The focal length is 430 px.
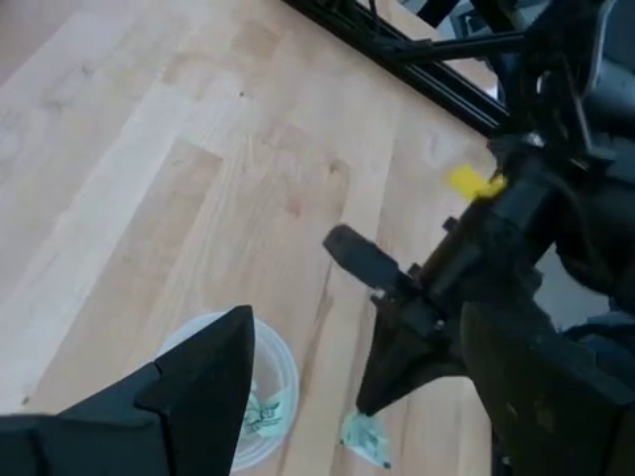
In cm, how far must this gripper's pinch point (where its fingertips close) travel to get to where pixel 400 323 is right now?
16.1

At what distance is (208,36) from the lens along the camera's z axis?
48.2 centimetres

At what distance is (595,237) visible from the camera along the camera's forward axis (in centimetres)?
22.9

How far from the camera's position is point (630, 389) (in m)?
0.062

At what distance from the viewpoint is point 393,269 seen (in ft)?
0.822

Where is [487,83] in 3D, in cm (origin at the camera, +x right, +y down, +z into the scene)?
(29.1, -26.4, 73.3)

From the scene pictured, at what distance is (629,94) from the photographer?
24.4 cm

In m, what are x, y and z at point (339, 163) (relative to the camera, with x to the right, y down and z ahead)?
(0.025, -0.087, 0.500)

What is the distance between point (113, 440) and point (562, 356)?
0.230ft

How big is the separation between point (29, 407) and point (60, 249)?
0.113 m

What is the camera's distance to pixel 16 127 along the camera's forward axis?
13.53 inches

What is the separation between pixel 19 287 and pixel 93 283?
0.047 m

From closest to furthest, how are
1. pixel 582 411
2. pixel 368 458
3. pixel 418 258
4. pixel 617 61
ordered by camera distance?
pixel 582 411 → pixel 617 61 → pixel 368 458 → pixel 418 258

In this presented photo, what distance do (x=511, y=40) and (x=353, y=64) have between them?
7.99 inches

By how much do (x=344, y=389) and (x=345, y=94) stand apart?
1.193 ft

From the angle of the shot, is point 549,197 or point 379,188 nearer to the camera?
point 549,197

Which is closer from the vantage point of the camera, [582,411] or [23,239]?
[582,411]

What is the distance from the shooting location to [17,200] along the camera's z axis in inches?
12.68

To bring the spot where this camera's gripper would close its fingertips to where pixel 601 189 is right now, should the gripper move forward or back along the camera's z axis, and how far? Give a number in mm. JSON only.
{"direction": "forward", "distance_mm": 120}

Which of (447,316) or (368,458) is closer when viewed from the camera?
(447,316)

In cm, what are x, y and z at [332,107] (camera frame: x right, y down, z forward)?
(1.9, -16.2, 53.4)

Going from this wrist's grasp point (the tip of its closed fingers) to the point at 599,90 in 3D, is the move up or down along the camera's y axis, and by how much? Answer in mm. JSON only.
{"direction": "up", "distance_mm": 101}

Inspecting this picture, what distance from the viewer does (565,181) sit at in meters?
0.252

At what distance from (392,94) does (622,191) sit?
0.421 m

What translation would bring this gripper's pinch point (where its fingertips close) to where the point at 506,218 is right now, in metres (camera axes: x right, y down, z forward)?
(0.105, -0.032, 0.152)

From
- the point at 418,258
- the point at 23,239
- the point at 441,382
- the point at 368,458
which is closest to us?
the point at 23,239

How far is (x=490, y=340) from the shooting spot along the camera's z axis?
0.298 ft
